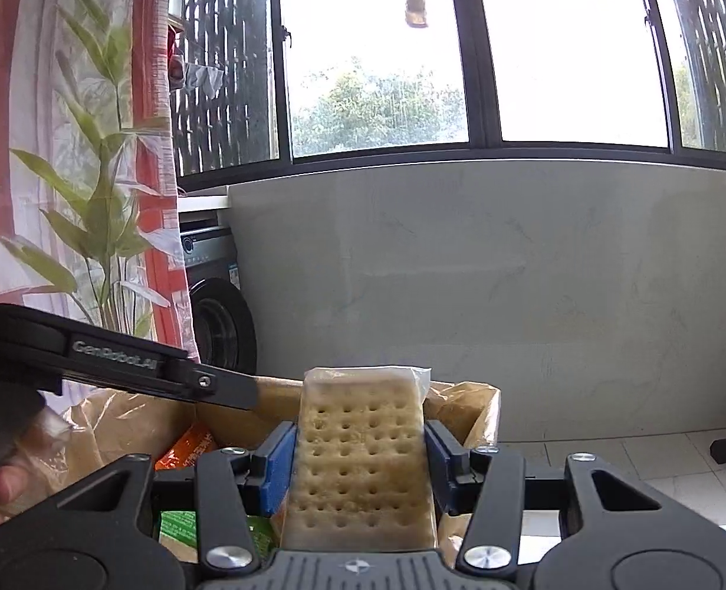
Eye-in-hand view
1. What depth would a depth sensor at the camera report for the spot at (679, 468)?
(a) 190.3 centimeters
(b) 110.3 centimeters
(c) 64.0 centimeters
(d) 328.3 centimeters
b
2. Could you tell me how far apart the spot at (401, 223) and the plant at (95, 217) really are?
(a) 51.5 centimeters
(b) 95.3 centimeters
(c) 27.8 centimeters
b
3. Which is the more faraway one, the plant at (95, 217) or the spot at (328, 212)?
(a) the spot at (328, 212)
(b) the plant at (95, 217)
a
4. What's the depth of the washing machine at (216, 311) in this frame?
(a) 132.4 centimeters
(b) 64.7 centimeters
a
